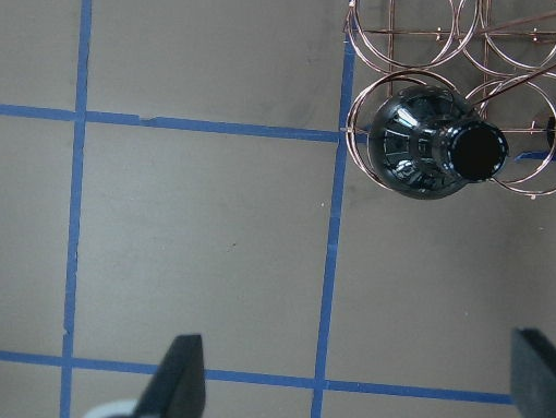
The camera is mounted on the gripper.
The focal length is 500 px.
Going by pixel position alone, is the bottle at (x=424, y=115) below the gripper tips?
No.
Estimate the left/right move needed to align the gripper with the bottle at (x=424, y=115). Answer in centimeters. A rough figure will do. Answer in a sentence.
The lateral move that lines the hand up with the bottle at (x=424, y=115) is 5 centimeters to the right.
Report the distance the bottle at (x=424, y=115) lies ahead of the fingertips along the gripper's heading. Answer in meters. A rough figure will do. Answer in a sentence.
Moving straight along its axis, the tool tip reaches the level of the bottle at (x=424, y=115) after 0.14 meters.
